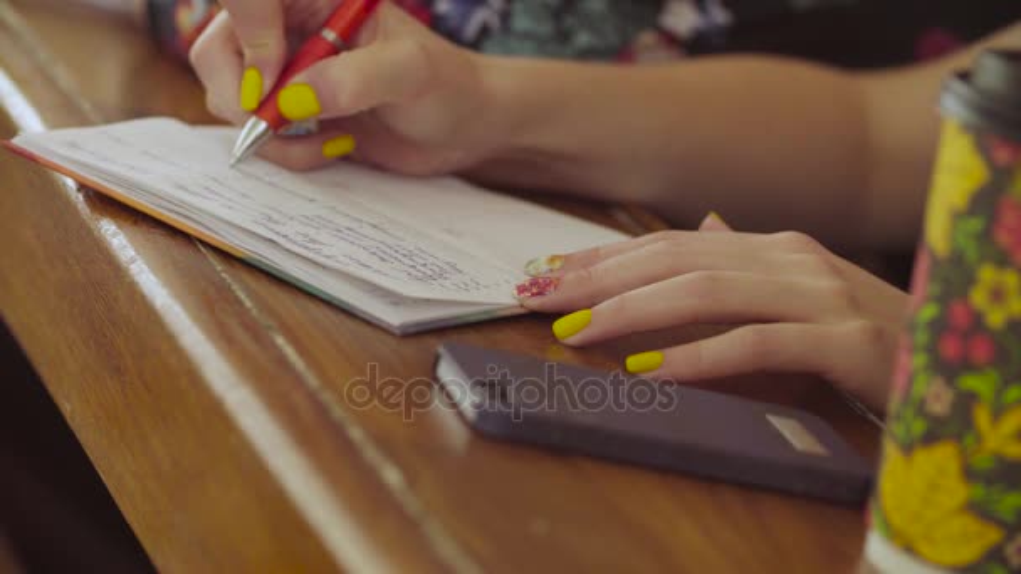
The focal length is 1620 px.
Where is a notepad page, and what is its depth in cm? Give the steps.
Position in the image: (333, 220)
Opposite edges: (15, 140), (620, 235)
Size in the image = sqrt((620 - 15)^2 + (235 - 140)^2) = 612 px
Real size ≈ 20.0 cm
Distance from the camera = focal length * real size / size in the image = 1620 * 20.0 / 612 = 52.9 cm
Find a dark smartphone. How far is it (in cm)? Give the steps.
Position in the image: (650, 423)
Opposite edges: (439, 376), (872, 474)
Size in the image = sqrt((872 - 439)^2 + (474 - 376)^2) = 444 px
Real size ≈ 11.7 cm
Distance from the camera = focal length * real size / size in the image = 1620 * 11.7 / 444 = 42.7 cm
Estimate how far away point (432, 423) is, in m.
0.420
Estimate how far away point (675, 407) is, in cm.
43.8
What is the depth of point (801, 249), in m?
0.500
